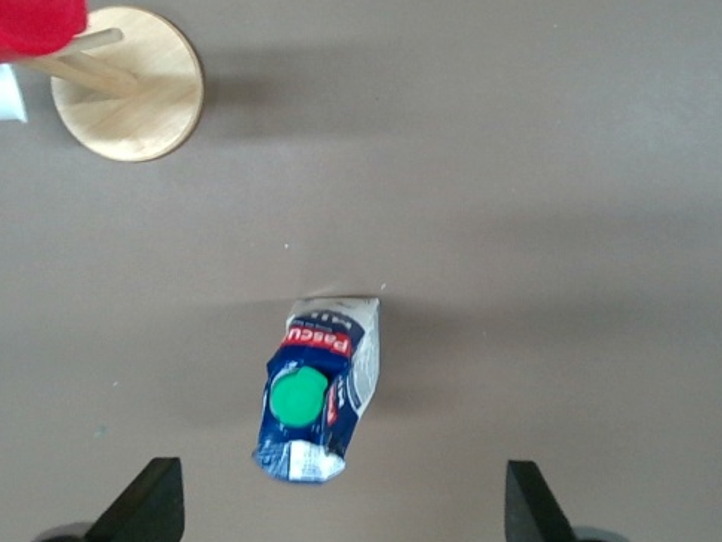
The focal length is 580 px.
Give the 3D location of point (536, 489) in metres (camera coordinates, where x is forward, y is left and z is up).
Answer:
(0.130, -0.040, -0.050)

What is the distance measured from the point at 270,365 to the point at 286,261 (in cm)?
17.6

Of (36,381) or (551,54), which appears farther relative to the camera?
(36,381)

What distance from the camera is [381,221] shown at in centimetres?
50.9

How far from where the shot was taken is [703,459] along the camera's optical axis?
21.22 inches

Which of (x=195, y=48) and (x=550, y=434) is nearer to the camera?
(x=195, y=48)

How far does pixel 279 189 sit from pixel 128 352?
204 millimetres

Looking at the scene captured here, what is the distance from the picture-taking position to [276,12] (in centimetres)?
48.3

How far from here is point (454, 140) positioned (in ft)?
1.629

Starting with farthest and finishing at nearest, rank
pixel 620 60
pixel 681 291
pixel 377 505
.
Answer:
pixel 377 505, pixel 681 291, pixel 620 60

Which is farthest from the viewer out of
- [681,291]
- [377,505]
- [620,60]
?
[377,505]

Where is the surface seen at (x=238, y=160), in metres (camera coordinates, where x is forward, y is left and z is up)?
(0.503, 0.105, 0.096)

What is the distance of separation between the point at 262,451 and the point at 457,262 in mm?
248

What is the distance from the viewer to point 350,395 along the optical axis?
15.72 inches

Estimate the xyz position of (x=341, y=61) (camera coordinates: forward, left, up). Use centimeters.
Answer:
(48.8, 1.6, 17.6)

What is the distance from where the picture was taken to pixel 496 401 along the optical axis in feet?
1.751

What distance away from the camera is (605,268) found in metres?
0.512

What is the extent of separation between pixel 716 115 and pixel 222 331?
1.559ft

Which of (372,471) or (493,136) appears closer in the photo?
(493,136)

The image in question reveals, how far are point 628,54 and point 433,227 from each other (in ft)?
0.721

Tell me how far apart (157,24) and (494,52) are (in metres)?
0.280

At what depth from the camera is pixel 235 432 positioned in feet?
1.784

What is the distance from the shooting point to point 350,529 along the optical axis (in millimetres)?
558
